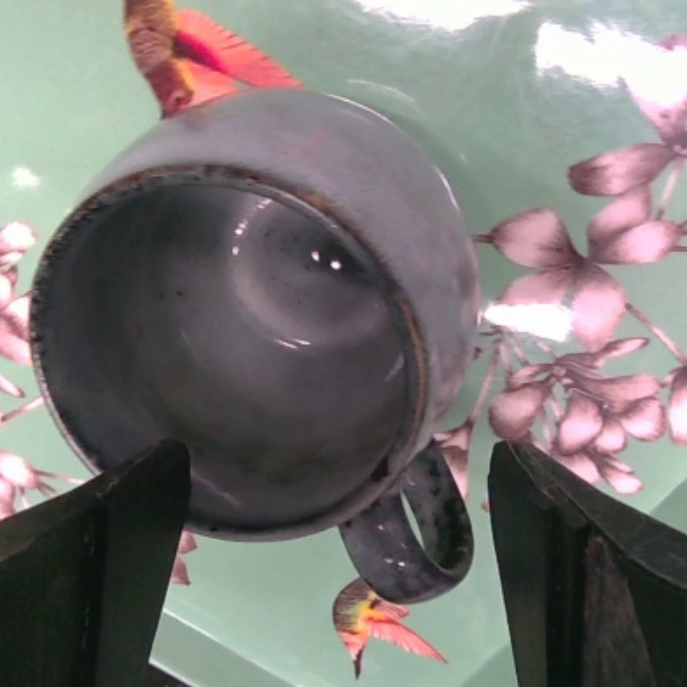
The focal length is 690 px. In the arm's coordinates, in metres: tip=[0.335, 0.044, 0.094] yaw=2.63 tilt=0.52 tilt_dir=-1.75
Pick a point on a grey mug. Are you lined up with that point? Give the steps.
Grey mug: pixel (254, 298)
Where the gripper would land: (351, 419)
Offset right in the image ≈ -0.032 m
Offset up in the image ≈ 0.020 m
Image right, in the arm's axes = (cos(yaw), sin(yaw)) = (cos(2.63), sin(2.63)) = (-0.872, 0.490)
Image up, in the arm's axes = (-sin(yaw), cos(yaw)) = (-0.490, -0.872)
Move = offset right × image right + offset up × image up = -0.032 × (-0.872, 0.490) + 0.020 × (-0.490, -0.872) = (0.018, -0.033) m
Goal = tip + move = (0.335, 0.044) + (0.018, -0.033) = (0.353, 0.011) m
Distance to move = √(0.018² + (-0.033)²) = 0.038 m
Lined up (within 0.02 m)? 0.038 ≥ 0.02, so no
